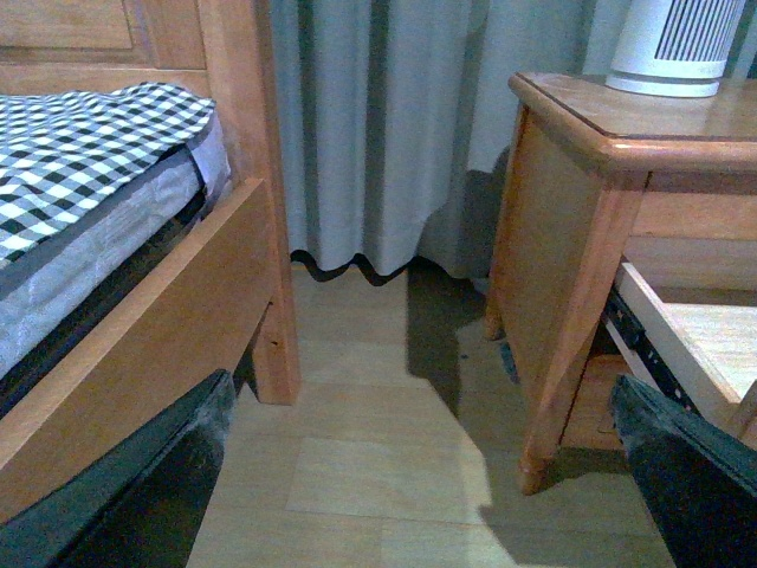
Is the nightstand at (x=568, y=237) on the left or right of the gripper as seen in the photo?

right

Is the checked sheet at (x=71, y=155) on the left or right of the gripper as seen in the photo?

left

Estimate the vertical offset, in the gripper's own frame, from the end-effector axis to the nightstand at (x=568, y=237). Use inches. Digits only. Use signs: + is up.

-5.0

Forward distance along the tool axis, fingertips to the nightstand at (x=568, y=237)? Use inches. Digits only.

14.7

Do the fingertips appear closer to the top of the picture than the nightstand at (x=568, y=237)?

no

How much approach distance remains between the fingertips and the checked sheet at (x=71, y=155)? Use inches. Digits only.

9.7

